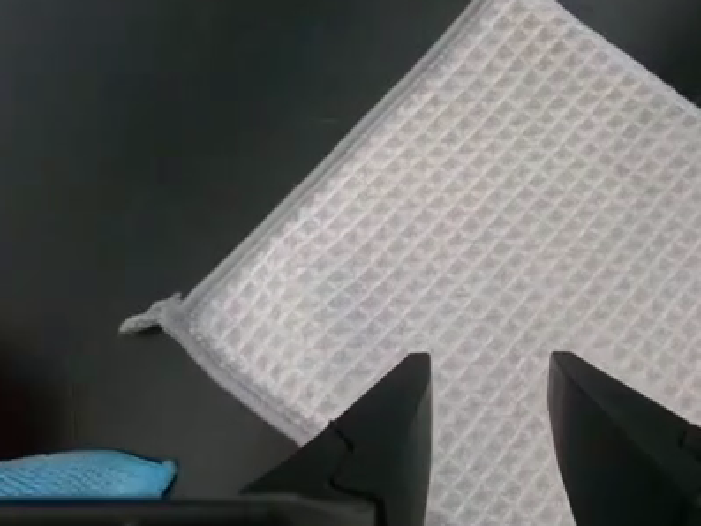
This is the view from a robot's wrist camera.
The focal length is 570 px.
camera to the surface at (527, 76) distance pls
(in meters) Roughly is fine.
around 0.22 meters

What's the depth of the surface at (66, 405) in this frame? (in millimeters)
around 206 millimeters

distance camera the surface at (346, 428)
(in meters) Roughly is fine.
around 0.07 meters

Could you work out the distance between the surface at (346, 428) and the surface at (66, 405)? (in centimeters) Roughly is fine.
around 16 centimeters

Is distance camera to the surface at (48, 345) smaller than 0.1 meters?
no

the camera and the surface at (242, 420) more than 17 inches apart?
no

